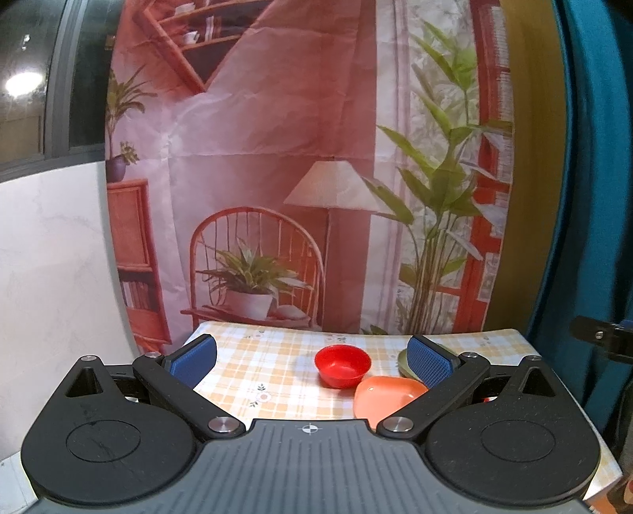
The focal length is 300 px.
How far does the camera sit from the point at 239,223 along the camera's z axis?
733 mm

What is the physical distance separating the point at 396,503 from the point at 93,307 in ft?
4.008

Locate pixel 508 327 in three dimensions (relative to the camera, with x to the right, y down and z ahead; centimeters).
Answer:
(59.8, 18.4, 75.8)

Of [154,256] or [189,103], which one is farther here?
[154,256]

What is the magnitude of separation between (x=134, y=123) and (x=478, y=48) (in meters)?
0.924

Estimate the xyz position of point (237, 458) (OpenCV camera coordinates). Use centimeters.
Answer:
(-1.5, 3.8, 4.9)

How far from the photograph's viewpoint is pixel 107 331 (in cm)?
96.9

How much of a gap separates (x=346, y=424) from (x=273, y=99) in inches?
27.42

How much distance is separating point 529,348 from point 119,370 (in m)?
0.826

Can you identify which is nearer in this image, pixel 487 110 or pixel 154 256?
pixel 487 110

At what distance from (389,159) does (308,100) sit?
229mm

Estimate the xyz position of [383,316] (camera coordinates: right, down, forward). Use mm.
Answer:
(188, 132, 778)

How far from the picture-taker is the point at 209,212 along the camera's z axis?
2.397ft

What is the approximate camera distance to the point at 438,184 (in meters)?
0.632

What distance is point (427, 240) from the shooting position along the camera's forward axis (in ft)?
2.241

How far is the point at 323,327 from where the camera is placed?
81.9 centimetres

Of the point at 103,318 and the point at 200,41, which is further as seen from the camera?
the point at 103,318

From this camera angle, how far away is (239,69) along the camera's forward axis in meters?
0.579

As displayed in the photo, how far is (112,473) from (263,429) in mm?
35

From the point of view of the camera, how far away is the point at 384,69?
21.63 inches

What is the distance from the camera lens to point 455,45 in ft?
1.622
